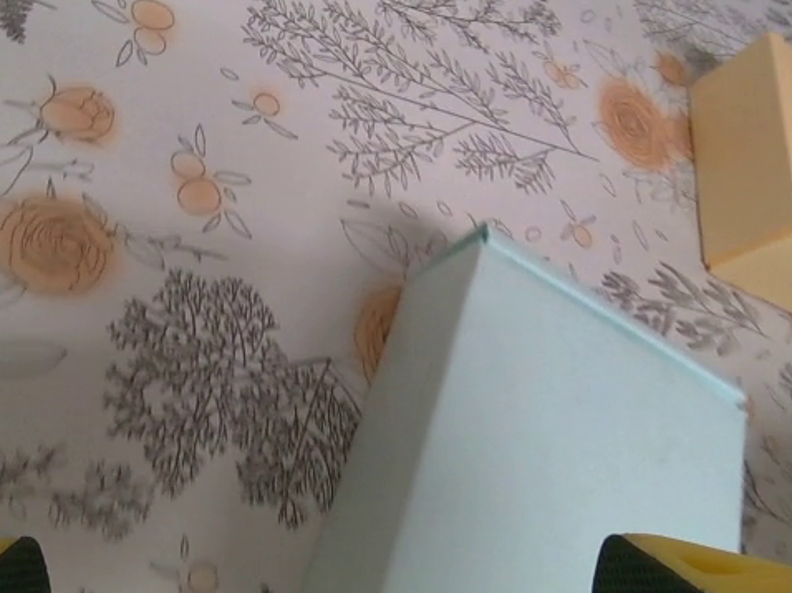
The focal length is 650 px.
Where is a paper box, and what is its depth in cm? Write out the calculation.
Position in the image: (763, 110)
Edge pixels: (763, 38), (763, 297)
Size in pixels = 297 - 38 = 259 px
Physical size ~ 11.4 cm
Depth = focal length * physical size / size in pixels = 650 * 11.4 / 259 = 28.6 cm
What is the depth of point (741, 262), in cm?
26.8
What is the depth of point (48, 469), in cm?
14.8
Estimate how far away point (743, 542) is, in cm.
23.8
